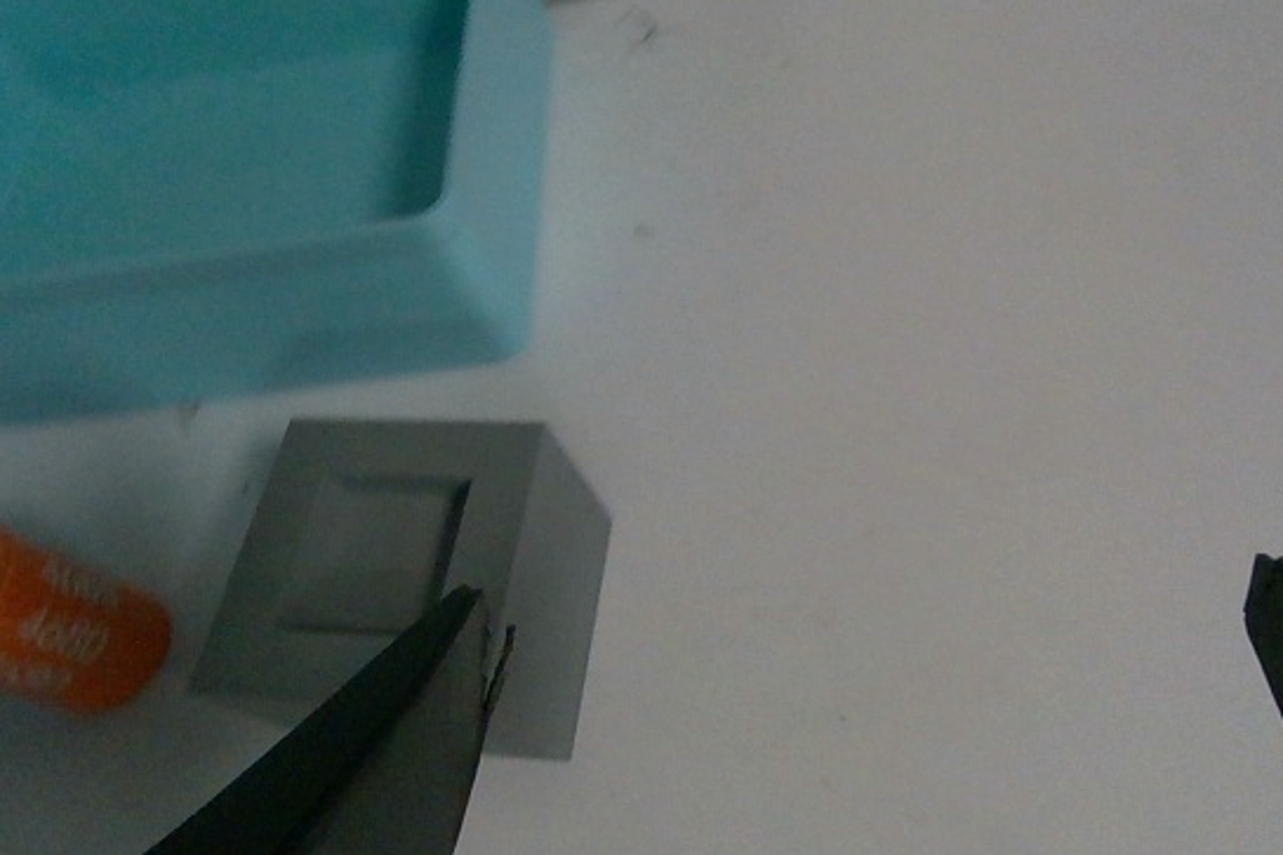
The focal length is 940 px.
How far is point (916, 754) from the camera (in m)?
0.30
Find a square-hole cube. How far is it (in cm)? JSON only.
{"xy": [403, 571], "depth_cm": 28.4}
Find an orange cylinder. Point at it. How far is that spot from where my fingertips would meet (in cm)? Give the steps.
Where the fingertips would meet: pixel (828, 594), depth ≈ 10.0 cm
Orange cylinder: pixel (71, 632), depth ≈ 31.5 cm
Forward = object depth - fingertip depth = 31.5 - 10.0 = 21.5 cm
Right of the fingertips ≈ -24.0 cm
Down from the fingertips ≈ 6.2 cm
Total distance = √(forward² + right² + down²) = √(21.5² + (-24.0)² + 6.2²) = 32.8 cm
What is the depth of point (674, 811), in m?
0.31
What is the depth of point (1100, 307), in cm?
38.2
